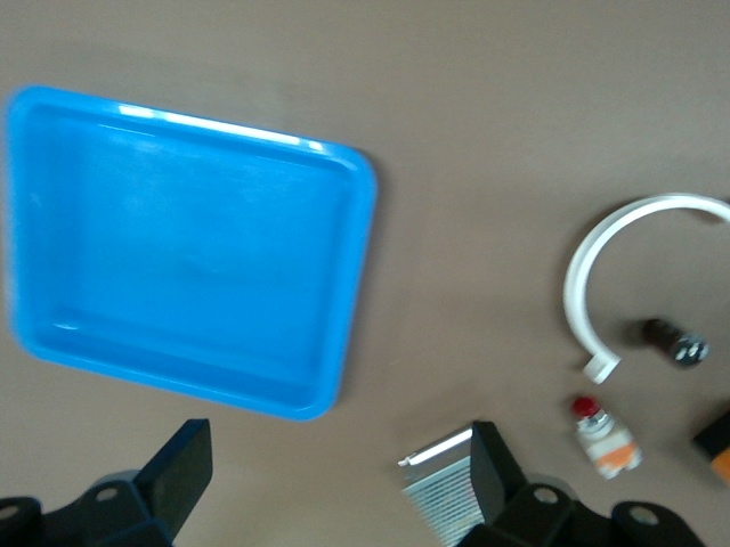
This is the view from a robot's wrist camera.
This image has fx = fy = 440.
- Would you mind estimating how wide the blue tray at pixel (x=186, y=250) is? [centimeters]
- 33.3 cm
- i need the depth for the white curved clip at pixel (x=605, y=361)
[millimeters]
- 396 mm
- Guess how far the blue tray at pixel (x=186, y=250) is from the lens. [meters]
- 0.428 m
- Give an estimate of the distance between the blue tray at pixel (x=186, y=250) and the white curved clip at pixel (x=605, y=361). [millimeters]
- 404 mm
